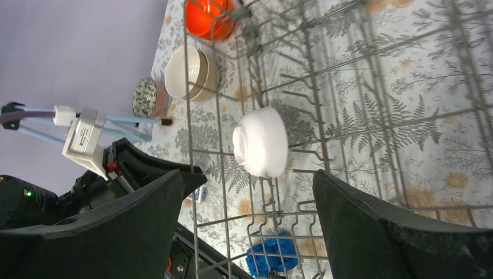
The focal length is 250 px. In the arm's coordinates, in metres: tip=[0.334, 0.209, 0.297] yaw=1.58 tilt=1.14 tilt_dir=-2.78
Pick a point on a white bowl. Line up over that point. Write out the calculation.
White bowl: at (259, 133)
Going straight down, the gripper lands at: (364, 175)
Offset right in the image ≈ -0.101 m
Offset up in the image ≈ 0.058 m
Image right, in the arm's axes = (cos(yaw), sin(yaw)) = (cos(1.58), sin(1.58)) = (-0.009, 1.000)
Image up, in the arm's axes = (-sin(yaw), cos(yaw)) = (-1.000, -0.009)
Move = offset right * image right + offset up * image up = -0.101 * (-0.009, 1.000) + 0.058 * (-1.000, -0.009) = (-0.057, -0.102) m
Target = tip + move = (0.334, 0.209) + (-0.057, -0.102) = (0.277, 0.107) m
Distance to move = sqrt((-0.057)^2 + (-0.102)^2) = 0.117 m
Lined up before moving (within 0.02 m)? 0.117 >= 0.02, so no
